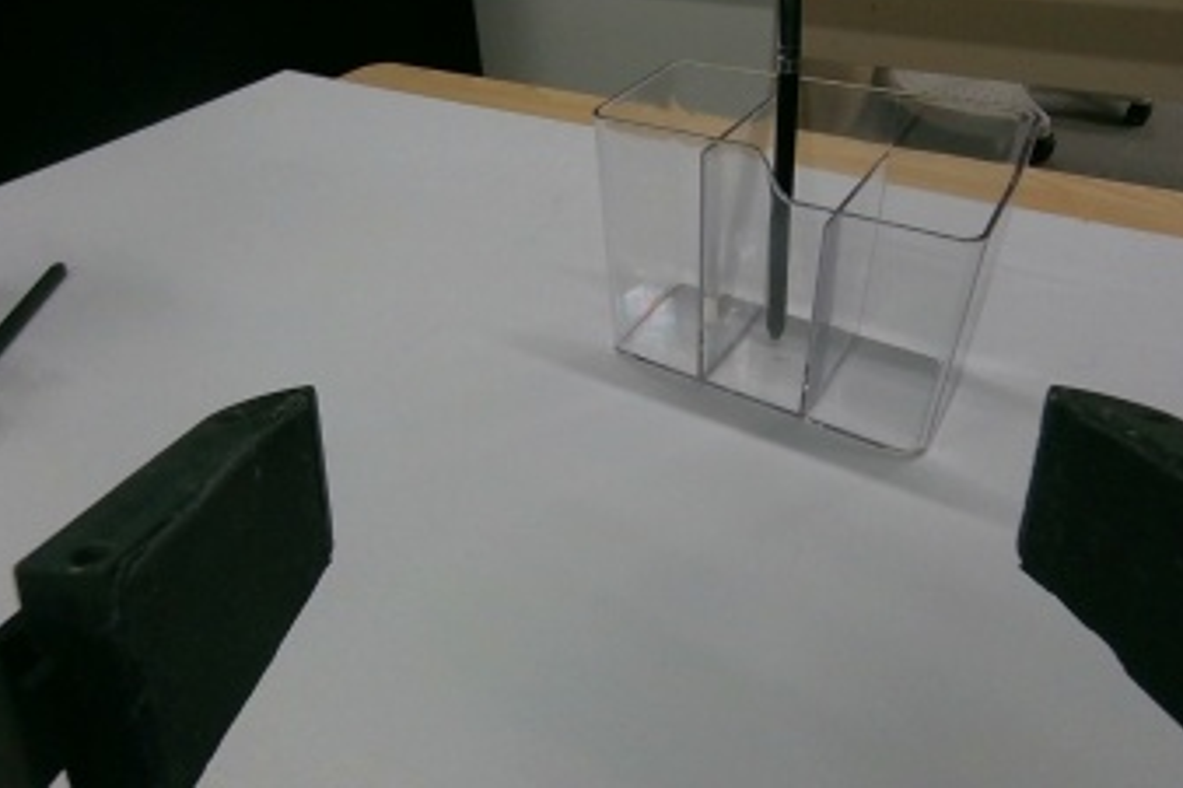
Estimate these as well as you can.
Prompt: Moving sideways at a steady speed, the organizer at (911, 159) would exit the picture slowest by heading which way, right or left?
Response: Left

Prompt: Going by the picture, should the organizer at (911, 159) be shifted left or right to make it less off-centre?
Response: Left

